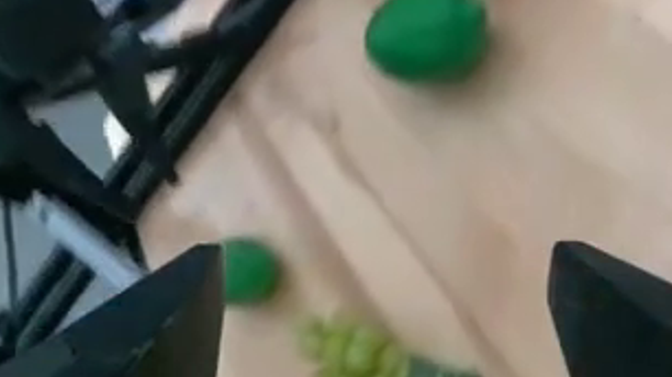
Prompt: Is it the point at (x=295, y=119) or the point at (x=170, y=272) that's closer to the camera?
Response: the point at (x=170, y=272)

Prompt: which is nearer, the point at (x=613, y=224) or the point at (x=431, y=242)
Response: the point at (x=613, y=224)

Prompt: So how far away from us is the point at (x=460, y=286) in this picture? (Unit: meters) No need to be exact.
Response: 0.43 metres

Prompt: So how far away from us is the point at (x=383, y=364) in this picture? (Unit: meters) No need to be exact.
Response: 0.41 metres

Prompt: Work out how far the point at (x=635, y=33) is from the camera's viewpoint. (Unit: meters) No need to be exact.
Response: 0.40 metres

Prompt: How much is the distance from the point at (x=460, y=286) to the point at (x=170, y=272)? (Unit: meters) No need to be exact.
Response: 0.35 metres

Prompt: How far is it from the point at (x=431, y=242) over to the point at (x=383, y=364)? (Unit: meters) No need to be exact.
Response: 0.09 metres

